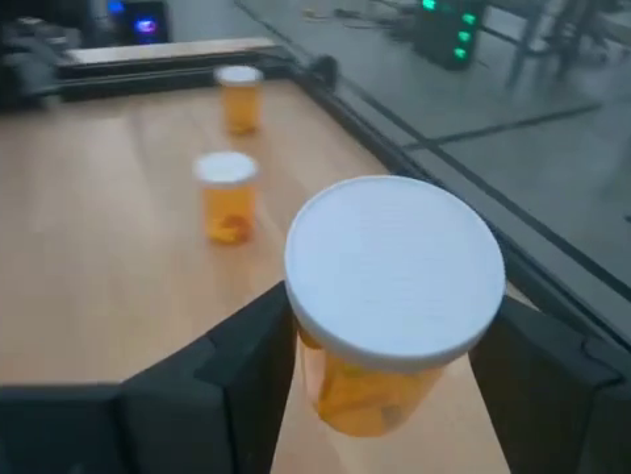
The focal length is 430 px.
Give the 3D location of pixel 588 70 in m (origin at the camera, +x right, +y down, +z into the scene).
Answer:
(2.226, -1.356, 3.335)

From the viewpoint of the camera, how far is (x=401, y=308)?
0.077m

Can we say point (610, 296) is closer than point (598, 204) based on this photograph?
Yes

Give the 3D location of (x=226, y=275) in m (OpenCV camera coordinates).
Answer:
(-0.067, 0.029, 0.330)

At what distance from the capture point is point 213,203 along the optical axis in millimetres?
336

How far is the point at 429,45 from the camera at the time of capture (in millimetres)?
3400

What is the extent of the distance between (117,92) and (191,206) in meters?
0.258

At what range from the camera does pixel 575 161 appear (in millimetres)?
2348

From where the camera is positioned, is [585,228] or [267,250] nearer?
[267,250]

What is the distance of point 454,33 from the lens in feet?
10.481

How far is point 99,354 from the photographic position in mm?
272

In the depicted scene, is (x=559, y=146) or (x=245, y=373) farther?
(x=559, y=146)

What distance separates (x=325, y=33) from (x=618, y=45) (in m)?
2.393

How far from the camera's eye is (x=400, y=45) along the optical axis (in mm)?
3662

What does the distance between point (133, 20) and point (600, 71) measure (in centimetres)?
343.8

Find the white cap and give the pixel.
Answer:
[395, 269]

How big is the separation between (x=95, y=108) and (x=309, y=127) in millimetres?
255

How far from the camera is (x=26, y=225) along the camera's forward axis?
35.8 cm
